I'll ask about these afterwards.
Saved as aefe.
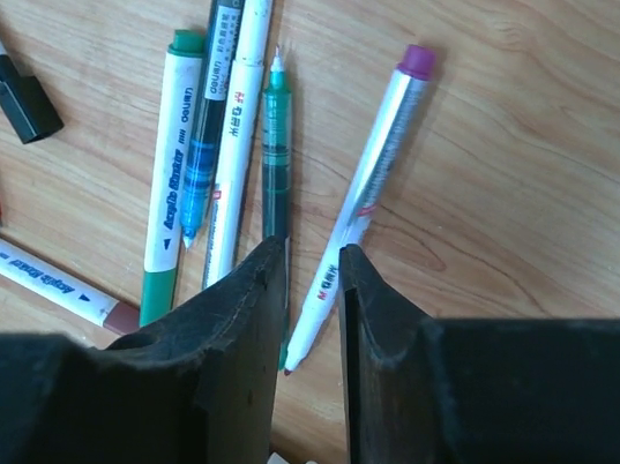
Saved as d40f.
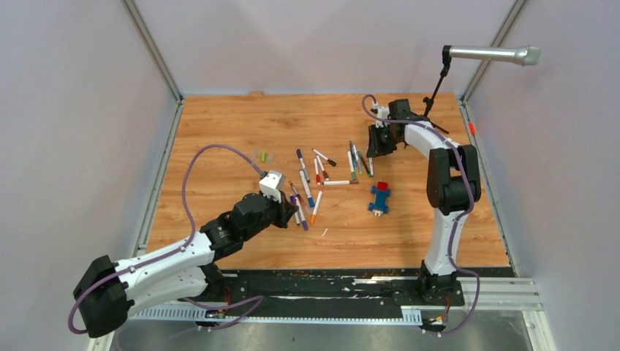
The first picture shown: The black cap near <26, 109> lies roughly 12.5 cm from the fingertips.
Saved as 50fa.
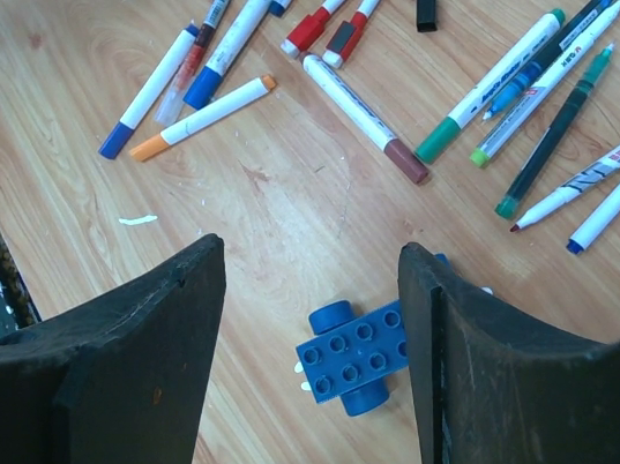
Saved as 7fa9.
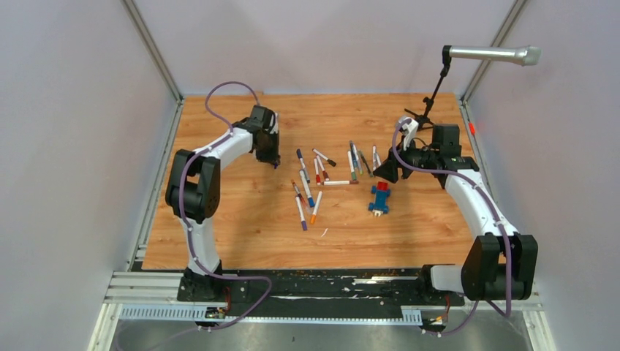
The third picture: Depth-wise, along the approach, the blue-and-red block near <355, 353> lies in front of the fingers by 1.7 cm.
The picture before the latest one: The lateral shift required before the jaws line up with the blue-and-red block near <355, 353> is 1.9 cm right.
